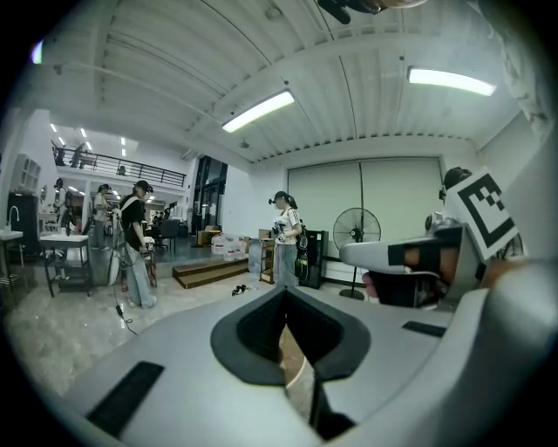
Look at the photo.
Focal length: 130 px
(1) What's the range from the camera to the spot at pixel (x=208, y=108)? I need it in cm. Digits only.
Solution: 154.4
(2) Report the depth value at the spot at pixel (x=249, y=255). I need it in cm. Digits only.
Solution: 283.7
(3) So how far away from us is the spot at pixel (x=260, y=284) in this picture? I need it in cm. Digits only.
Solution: 229.6
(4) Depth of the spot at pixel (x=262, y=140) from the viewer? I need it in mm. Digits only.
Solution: 2509
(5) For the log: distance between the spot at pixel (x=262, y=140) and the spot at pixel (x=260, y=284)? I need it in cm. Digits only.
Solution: 288.8
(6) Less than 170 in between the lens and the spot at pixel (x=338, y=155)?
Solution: yes
